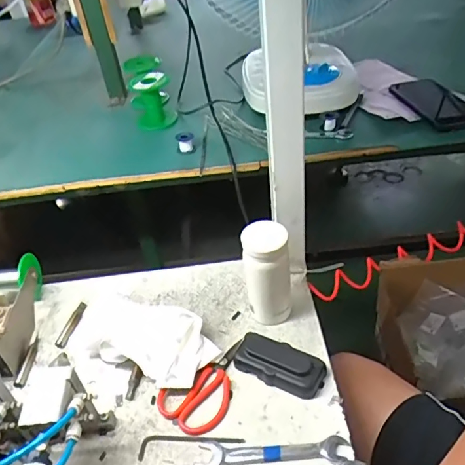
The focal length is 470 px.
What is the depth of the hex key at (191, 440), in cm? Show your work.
Opposite edges: (137, 458), (244, 439)
True size ~ 11.7 cm
Size in pixels = sqrt((244 - 137)**2 + (458 - 439)**2) = 109 px
Distance = focal length * true size / size in pixels = 470 * 11.7 / 109 = 50.4 cm
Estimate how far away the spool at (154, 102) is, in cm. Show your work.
Opposite edges: (146, 72), (161, 129)
True size ~ 9.7 cm
Size in pixels = sqrt((161 - 146)**2 + (129 - 72)**2) = 59 px
Distance = focal length * true size / size in pixels = 470 * 9.7 / 59 = 77.3 cm
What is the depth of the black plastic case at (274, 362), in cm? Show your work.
Opposite edges: (239, 346), (323, 385)
True size ~ 11.0 cm
Size in pixels = sqrt((323 - 239)**2 + (385 - 346)**2) = 93 px
Distance = focal length * true size / size in pixels = 470 * 11.0 / 93 = 55.6 cm
